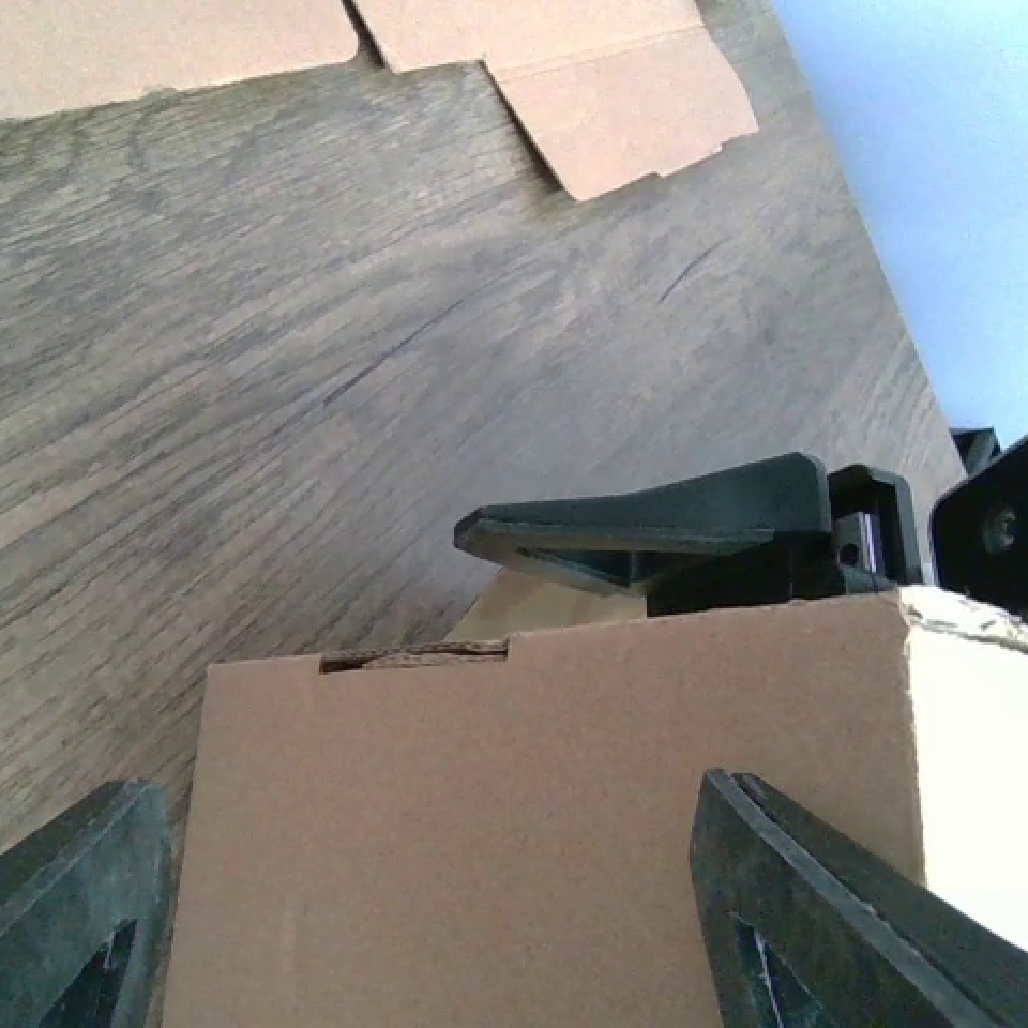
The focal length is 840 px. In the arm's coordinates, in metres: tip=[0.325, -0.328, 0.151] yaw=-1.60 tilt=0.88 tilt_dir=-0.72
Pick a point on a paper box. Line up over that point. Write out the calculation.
Paper box: pixel (440, 834)
Going straight down, the gripper lands at: (80, 758)
Offset right in the image ≈ 0.028 m
Offset up in the image ≈ -0.008 m
Image right, in the arm's axes = (cos(yaw), sin(yaw)) = (cos(-1.60), sin(-1.60)) = (-0.029, -1.000)
Image up, in the arm's axes = (-sin(yaw), cos(yaw)) = (1.000, -0.029)
Move = offset right × image right + offset up × image up = 0.028 × (-0.029, -1.000) + (-0.008) × (1.000, -0.029) = (-0.009, -0.028) m
Goal = tip + move = (0.325, -0.328) + (-0.009, -0.028) = (0.316, -0.356) m
Length of the move = √((-0.009)² + (-0.028)²) = 0.029 m
Lined up before moving (within 0.02 m)? 0.029 ≥ 0.02, so no
